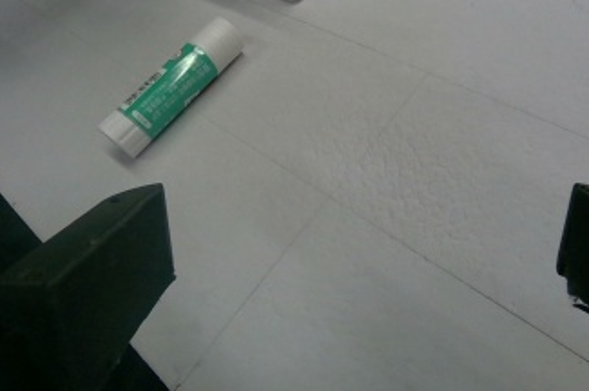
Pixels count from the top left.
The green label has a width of 2.3 cm.
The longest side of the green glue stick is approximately 9.4 cm.
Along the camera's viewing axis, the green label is 22.2 cm out.
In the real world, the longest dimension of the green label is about 5.5 cm.
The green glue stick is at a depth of 21.7 cm.
